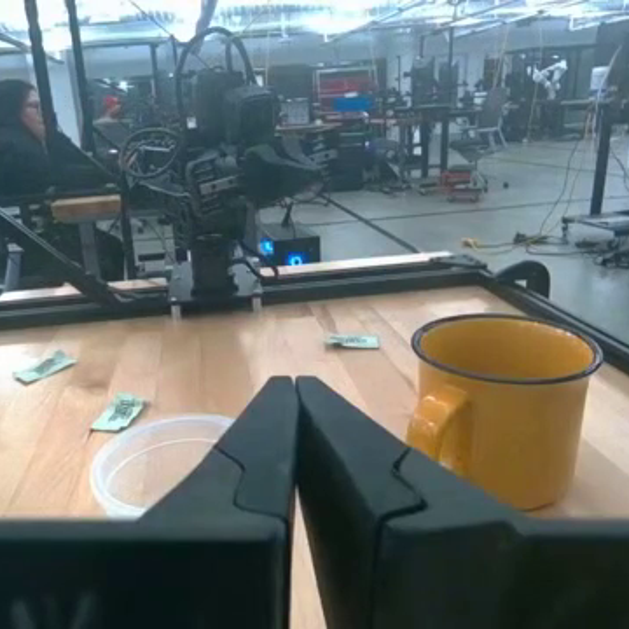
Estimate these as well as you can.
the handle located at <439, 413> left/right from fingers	3.9 inches right.
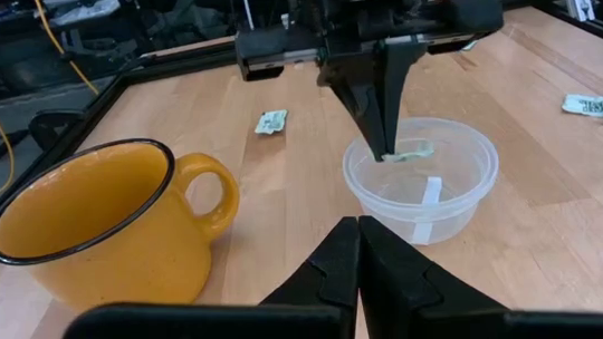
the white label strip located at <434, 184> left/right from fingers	3.7 inches right.
